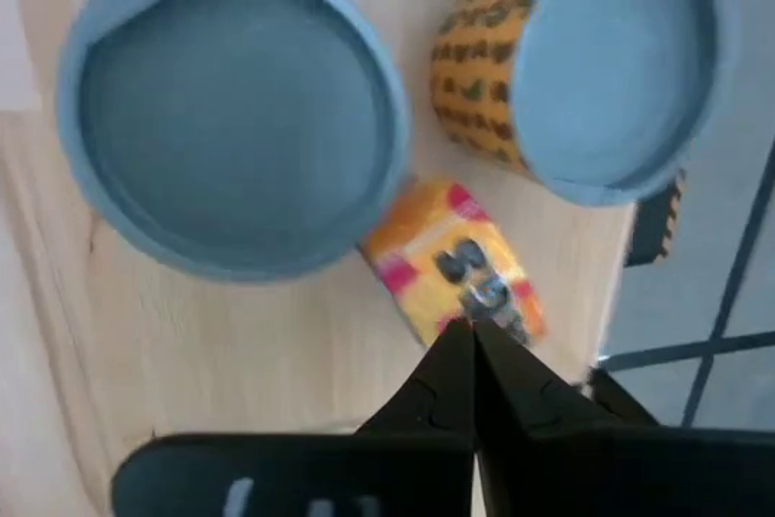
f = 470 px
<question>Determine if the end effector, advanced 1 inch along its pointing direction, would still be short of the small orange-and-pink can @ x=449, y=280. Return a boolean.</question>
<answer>False</answer>
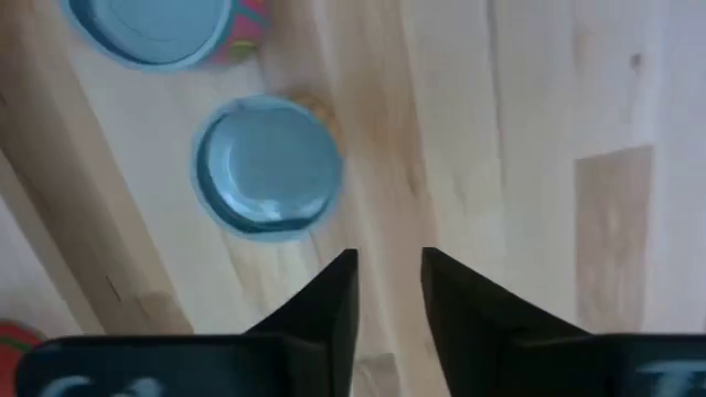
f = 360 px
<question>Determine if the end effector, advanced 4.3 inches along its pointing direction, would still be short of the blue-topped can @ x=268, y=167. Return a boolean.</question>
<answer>False</answer>
